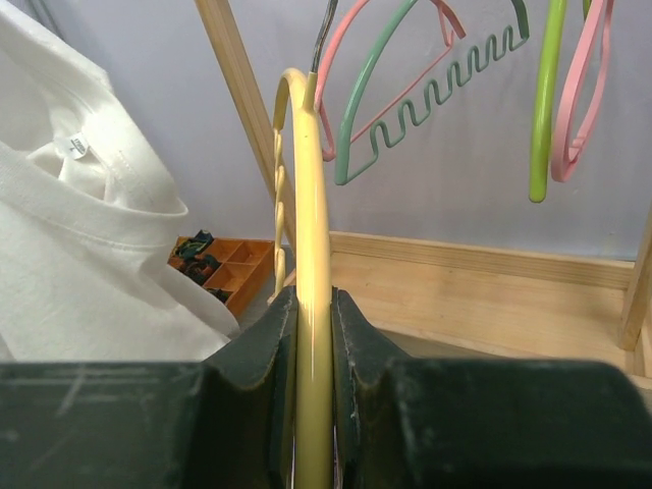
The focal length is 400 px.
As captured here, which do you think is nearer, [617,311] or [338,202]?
[617,311]

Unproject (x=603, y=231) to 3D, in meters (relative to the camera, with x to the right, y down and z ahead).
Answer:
(0.501, -0.031, 0.700)

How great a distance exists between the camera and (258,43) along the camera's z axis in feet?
2.386

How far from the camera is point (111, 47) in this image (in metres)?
0.838

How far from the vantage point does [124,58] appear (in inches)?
33.16

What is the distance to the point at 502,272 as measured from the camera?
2.335ft

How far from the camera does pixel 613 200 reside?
662 millimetres

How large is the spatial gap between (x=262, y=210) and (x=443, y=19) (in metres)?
0.554

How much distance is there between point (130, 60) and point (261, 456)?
973 mm

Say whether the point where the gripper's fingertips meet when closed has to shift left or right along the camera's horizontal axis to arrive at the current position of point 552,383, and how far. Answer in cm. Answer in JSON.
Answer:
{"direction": "right", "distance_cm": 2.1}

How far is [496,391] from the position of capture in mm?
32

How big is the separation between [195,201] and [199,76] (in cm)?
32.5

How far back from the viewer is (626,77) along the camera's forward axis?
55.9 cm

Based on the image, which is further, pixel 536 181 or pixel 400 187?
pixel 400 187

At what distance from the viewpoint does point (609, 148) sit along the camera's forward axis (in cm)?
61.9

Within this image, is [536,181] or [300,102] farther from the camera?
[536,181]

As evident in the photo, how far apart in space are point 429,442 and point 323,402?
0.082 meters

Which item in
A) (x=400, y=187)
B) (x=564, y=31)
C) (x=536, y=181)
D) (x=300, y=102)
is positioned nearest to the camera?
(x=300, y=102)

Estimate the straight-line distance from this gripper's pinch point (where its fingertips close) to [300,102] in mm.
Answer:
89

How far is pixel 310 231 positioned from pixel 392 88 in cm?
62.5

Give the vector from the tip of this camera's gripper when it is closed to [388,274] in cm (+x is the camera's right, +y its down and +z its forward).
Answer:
(13.6, 3.2, 63.7)

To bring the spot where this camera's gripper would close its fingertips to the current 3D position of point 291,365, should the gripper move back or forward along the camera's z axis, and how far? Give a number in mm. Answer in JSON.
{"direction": "back", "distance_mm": 47}

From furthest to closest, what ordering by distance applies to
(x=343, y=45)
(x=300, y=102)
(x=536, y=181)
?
(x=343, y=45)
(x=536, y=181)
(x=300, y=102)

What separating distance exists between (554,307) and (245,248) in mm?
635

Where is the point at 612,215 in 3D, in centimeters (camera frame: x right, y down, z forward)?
(50.0, -5.8, 67.8)

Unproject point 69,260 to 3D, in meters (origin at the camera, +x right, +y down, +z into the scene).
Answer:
(-0.122, 0.005, 0.192)

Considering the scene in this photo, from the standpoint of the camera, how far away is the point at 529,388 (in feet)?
0.106
